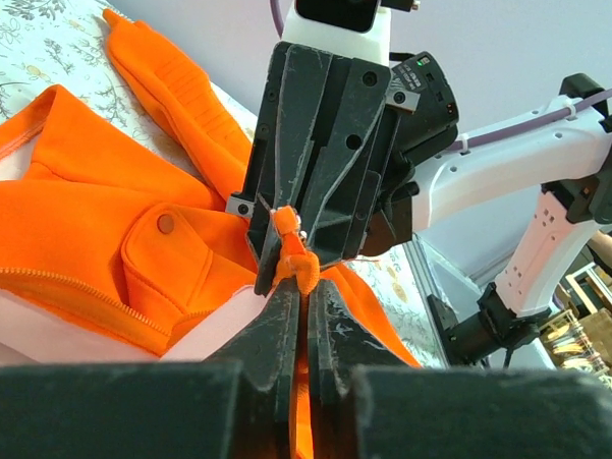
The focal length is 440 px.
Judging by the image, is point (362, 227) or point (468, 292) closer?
point (362, 227)

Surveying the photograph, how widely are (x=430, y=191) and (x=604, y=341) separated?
4081 mm

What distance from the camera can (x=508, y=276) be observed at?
0.58m

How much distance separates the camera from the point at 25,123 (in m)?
0.35

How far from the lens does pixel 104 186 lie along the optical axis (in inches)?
12.70

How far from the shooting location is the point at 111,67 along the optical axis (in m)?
0.51

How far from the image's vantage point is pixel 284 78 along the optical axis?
20.8cm

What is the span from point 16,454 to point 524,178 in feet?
1.33

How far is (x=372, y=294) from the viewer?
560 mm

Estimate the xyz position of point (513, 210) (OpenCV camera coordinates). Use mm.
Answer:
(443, -41, 919)

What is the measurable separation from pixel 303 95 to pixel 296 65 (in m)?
0.01

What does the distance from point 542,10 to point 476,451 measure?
0.82 metres

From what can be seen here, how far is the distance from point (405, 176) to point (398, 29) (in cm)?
45.1

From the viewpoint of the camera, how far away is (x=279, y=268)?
0.462 feet

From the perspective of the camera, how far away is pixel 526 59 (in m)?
0.72

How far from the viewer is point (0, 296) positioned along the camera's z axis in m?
0.23

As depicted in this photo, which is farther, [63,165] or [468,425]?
[63,165]

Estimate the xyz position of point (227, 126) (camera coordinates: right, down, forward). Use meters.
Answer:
(-0.102, -0.135, 0.578)

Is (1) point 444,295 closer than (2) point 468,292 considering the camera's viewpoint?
Yes

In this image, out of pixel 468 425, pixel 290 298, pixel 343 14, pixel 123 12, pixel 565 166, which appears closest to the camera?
pixel 468 425

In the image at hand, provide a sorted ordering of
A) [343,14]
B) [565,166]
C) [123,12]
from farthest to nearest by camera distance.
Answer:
[123,12], [565,166], [343,14]

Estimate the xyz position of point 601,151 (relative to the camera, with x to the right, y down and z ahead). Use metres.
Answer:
(0.250, -0.066, 0.361)

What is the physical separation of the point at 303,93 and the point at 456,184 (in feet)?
0.63
